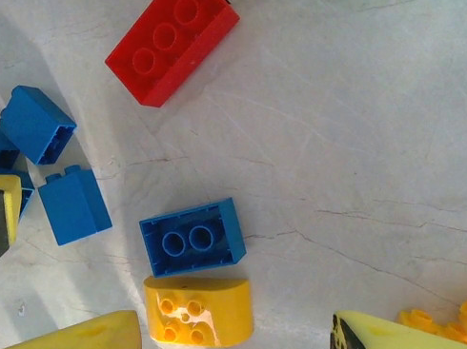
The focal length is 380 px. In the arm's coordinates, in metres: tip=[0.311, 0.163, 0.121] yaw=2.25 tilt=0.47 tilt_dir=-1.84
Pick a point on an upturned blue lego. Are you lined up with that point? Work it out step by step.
Upturned blue lego: pixel (192, 236)
Where the gripper would land: (293, 239)
Error right in the image ≈ -0.049 m
Error up in the image ≈ 0.003 m
Image right, in the arm's axes = (cos(yaw), sin(yaw)) = (cos(2.25), sin(2.25)) = (-0.628, 0.778)
Image up, in the arm's axes = (-sin(yaw), cos(yaw)) = (-0.778, -0.628)
Move = error right × image right + error up × image up = -0.049 × (-0.628, 0.778) + 0.003 × (-0.778, -0.628) = (0.028, -0.040) m
Goal = tip + move = (0.311, 0.163) + (0.028, -0.040) = (0.339, 0.123) m
Distance to move = √(0.028² + (-0.040)²) = 0.049 m
Lined up (within 0.02 m)? 0.049 ≥ 0.02, so no
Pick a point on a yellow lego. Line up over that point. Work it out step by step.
Yellow lego: pixel (198, 310)
Where the gripper would land: (293, 239)
Error right in the image ≈ -0.047 m
Error up in the image ≈ -0.036 m
Image right, in the arm's axes = (cos(yaw), sin(yaw)) = (cos(2.25), sin(2.25)) = (-0.628, 0.778)
Image up, in the arm's axes = (-sin(yaw), cos(yaw)) = (-0.778, -0.628)
Move = error right × image right + error up × image up = -0.047 × (-0.628, 0.778) + (-0.036) × (-0.778, -0.628) = (0.058, -0.014) m
Goal = tip + move = (0.311, 0.163) + (0.058, -0.014) = (0.369, 0.149) m
Distance to move = √(0.058² + (-0.014)²) = 0.060 m
Lined up to begin with (within 0.02 m)? 0.060 ≥ 0.02, so no
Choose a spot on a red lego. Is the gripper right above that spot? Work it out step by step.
Red lego: pixel (173, 33)
Where the gripper would land: (293, 239)
Error right in the image ≈ -0.055 m
Error up in the image ≈ 0.104 m
Image right, in the arm's axes = (cos(yaw), sin(yaw)) = (cos(2.25), sin(2.25)) = (-0.628, 0.778)
Image up, in the arm's axes = (-sin(yaw), cos(yaw)) = (-0.778, -0.628)
Move = error right × image right + error up × image up = -0.055 × (-0.628, 0.778) + 0.104 × (-0.778, -0.628) = (-0.046, -0.108) m
Goal = tip + move = (0.311, 0.163) + (-0.046, -0.108) = (0.265, 0.055) m
Distance to move = √((-0.046)² + (-0.108)²) = 0.117 m
Lined up (within 0.02 m)? 0.117 ≥ 0.02, so no
